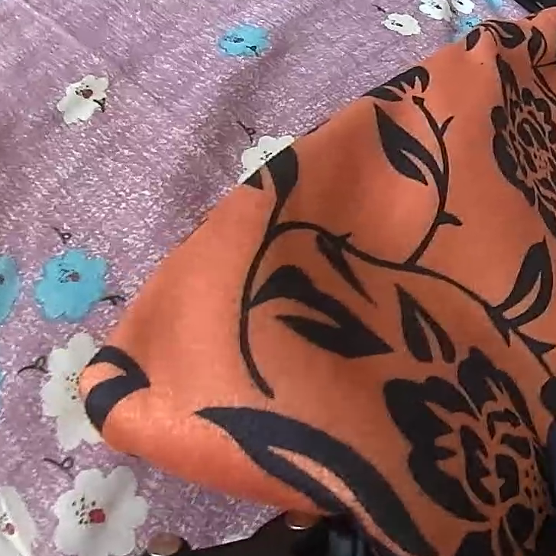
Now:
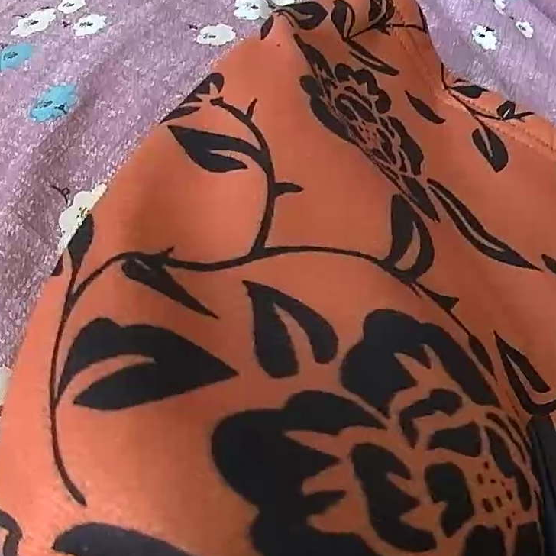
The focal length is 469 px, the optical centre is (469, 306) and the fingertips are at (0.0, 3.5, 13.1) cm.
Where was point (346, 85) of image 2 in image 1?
[529, 110]
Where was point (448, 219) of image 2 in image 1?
out of view
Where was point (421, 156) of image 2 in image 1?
out of view
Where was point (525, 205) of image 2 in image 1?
out of view
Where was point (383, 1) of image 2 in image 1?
out of view
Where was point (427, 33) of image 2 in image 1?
out of view
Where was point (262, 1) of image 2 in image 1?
[444, 2]
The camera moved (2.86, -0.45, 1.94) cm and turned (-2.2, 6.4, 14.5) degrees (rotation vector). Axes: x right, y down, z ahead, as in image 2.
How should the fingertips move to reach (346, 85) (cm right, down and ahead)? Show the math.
Same point in image 1: (529, 110)
Lens distortion: too large to triangulate
Estimated depth ~ 14.8 cm
Right of the camera ~ -4.4 cm
Down from the camera ~ -7.8 cm
From the fingertips = (right, down, depth) - fingertips = (-4.4, -7.8, 14.8) - (0.0, 3.5, 13.1) = (-4.4, -11.3, 1.7) cm
Would the fingertips close on that exact spot? no
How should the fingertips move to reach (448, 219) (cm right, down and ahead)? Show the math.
Same point in image 1: out of view, so can't triangulate
Estimated depth ~ 14.9 cm
Right of the camera = (x - centre x) * depth / focal length = (448 - 469) * 14.9 / 469 = -0.7 cm
Down from the camera = (y - centre y) * depth / focal length = (219 - 306) * 14.9 / 469 = -2.8 cm
From the fingertips = (right, down, depth) - fingertips = (-0.7, -2.8, 14.9) - (0.0, 3.5, 13.1) = (-0.7, -6.3, 1.8) cm
Would the fingertips close on that exact spot? no
